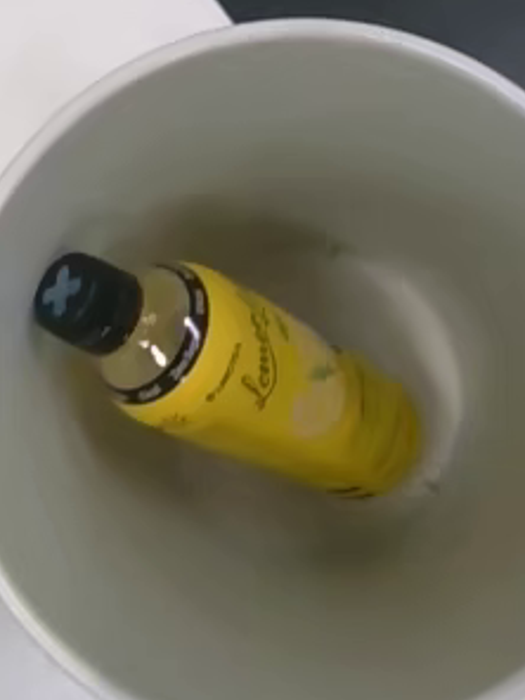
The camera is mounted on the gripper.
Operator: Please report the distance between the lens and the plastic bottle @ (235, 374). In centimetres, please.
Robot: 33.5cm
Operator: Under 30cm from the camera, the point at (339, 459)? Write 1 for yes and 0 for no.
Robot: 0
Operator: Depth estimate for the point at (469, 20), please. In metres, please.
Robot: 1.276m
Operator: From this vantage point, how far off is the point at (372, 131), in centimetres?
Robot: 33.1cm
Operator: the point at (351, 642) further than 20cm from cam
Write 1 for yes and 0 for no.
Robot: 1
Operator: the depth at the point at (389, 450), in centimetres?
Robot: 44.1cm
